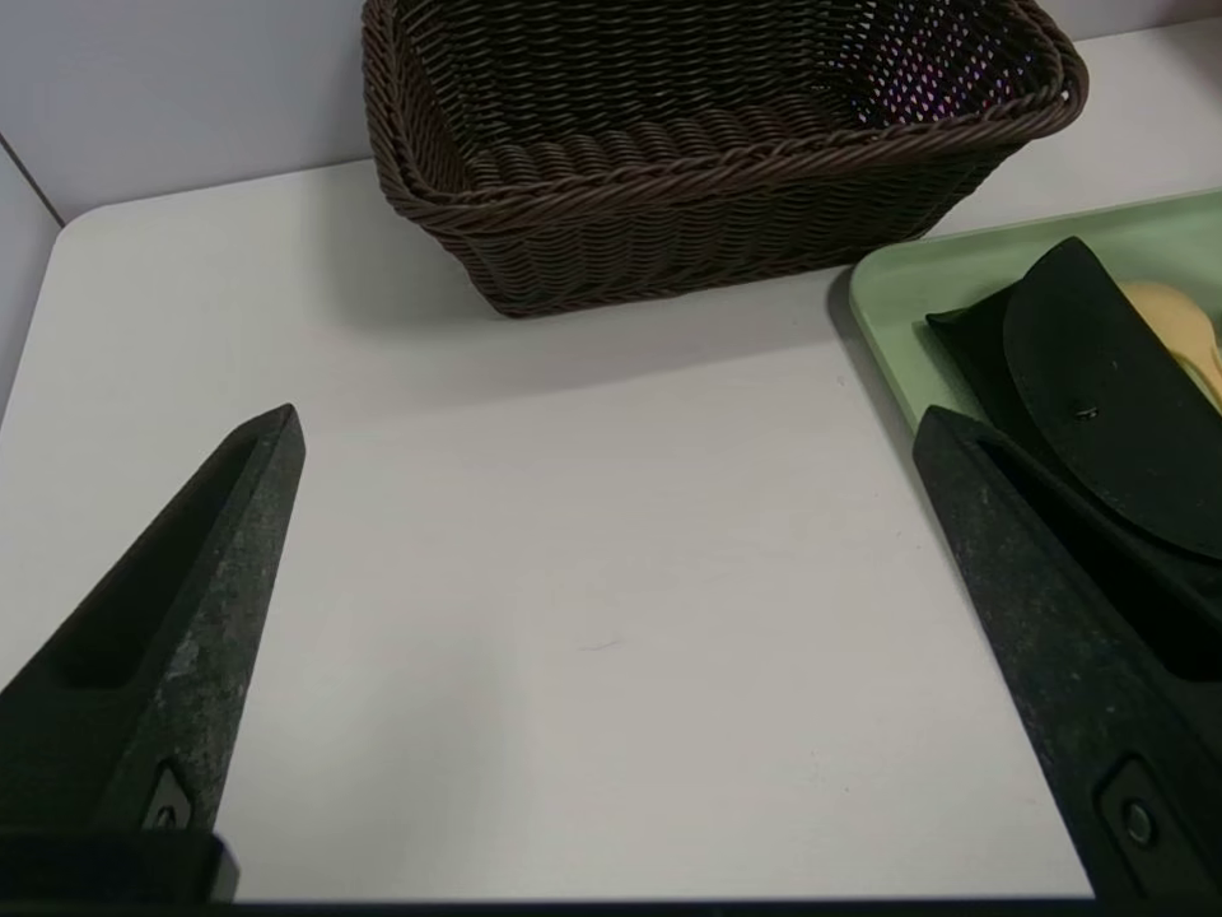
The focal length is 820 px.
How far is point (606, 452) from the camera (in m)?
0.368
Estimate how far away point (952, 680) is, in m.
0.297
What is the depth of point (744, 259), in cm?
39.7
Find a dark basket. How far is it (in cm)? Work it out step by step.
Location: (598, 195)
Edge pixels: (376, 158), (1004, 158)
Apparent size = 1004 - 376 = 628 px
True size ~ 26.0 cm
Distance from the camera = focal length * true size / apparent size = 820 * 26.0 / 628 = 33.9 cm
